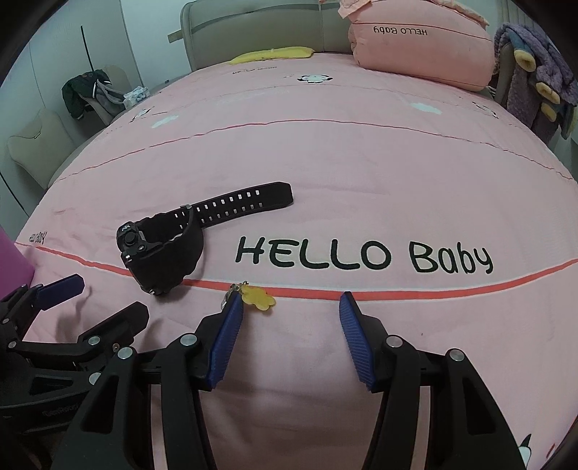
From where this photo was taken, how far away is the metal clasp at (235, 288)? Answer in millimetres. roughly 125 mm
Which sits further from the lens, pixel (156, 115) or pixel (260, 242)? pixel (156, 115)
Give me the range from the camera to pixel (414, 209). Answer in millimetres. roughly 160 mm
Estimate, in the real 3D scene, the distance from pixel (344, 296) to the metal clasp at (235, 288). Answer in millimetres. roughly 62 mm
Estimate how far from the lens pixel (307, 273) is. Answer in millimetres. roughly 135 mm
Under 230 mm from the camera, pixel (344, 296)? yes
